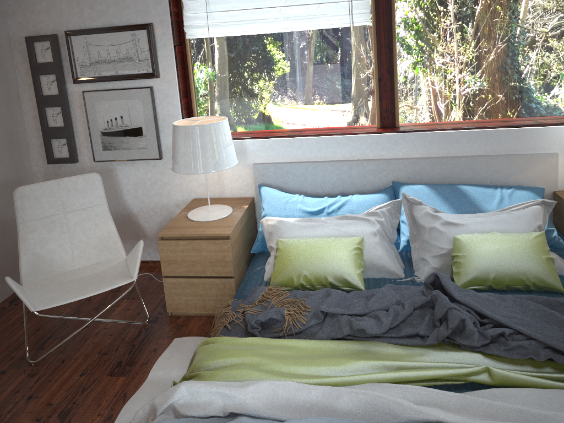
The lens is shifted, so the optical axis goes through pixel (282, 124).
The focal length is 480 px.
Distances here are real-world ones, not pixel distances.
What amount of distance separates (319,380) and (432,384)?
39 centimetres

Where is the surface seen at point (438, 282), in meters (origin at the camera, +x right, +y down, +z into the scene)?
(0.67, 0.67, 2.05)

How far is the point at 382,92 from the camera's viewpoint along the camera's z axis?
313 cm

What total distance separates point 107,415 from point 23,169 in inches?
76.4

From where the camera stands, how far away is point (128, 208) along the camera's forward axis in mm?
3429

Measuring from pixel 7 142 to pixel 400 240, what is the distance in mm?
2648

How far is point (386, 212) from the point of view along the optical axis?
267cm

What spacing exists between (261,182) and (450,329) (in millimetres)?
1662

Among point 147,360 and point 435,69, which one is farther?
point 435,69

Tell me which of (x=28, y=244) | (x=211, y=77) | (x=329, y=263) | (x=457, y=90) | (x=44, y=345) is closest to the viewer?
(x=329, y=263)

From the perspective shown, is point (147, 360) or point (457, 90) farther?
point (457, 90)

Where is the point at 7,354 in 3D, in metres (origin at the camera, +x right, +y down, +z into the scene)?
(-1.47, 1.23, 2.57)

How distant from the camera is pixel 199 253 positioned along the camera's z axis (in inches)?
106

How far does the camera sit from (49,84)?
3.31m

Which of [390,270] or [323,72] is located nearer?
[390,270]

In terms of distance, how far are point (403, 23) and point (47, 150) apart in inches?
102

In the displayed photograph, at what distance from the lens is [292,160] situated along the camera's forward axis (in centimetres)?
317

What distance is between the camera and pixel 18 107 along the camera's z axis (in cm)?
338

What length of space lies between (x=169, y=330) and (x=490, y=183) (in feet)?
6.82

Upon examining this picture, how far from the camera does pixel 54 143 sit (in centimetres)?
340

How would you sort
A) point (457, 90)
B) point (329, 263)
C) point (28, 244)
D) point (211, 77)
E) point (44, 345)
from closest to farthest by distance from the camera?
point (329, 263), point (44, 345), point (28, 244), point (457, 90), point (211, 77)

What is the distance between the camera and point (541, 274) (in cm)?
219

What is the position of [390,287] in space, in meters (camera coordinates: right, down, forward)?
(0.47, 0.71, 2.08)
